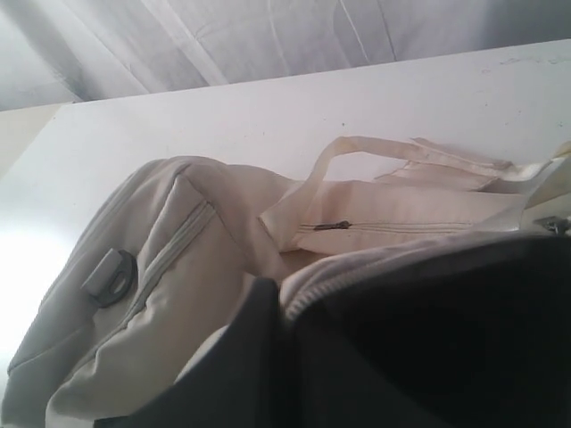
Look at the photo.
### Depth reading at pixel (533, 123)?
18.1 inches

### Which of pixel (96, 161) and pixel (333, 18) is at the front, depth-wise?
Pixel (333, 18)

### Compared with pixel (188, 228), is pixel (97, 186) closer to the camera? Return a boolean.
False

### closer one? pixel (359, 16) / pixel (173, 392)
Pixel (173, 392)

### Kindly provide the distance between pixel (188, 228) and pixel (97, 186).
19.5 inches

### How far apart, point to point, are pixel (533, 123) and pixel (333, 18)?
14.9 inches

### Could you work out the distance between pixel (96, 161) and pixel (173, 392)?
34.4 inches

